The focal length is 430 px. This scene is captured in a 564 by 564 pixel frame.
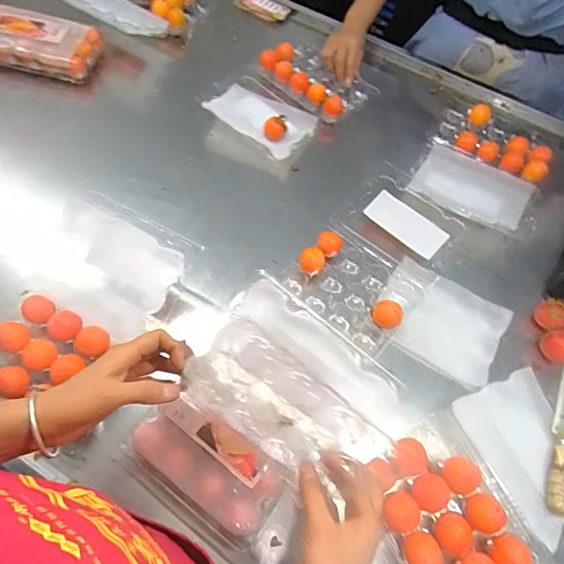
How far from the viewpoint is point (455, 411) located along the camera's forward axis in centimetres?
57.4

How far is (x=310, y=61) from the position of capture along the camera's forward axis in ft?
3.143

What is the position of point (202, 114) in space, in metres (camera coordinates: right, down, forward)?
(-0.155, -0.325, 0.839)

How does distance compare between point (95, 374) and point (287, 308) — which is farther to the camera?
point (287, 308)

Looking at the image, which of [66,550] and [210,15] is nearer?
[66,550]

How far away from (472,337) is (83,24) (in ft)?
3.044

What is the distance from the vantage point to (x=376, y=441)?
0.570 meters

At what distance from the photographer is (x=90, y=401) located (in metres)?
0.360

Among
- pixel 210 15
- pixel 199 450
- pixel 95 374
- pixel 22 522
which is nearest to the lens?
pixel 22 522

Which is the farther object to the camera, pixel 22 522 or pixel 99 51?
pixel 99 51

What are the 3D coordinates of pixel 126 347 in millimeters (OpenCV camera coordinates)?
(-149, 62, 404)

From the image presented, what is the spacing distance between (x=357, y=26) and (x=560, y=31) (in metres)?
0.384

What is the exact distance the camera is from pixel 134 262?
0.609 meters

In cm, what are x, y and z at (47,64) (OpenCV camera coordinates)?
(-44.5, -41.2, 81.2)

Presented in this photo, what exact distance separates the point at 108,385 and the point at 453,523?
0.426 m

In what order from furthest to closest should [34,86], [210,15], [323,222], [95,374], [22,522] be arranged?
[210,15] → [34,86] → [323,222] → [95,374] → [22,522]

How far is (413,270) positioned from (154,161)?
49.8cm

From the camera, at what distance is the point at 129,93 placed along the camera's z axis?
93.1cm

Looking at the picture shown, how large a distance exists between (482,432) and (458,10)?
0.856m

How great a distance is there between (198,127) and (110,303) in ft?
1.334

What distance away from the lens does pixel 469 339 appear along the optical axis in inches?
26.06

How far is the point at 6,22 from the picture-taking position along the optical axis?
0.829m

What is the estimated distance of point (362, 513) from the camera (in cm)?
39.1
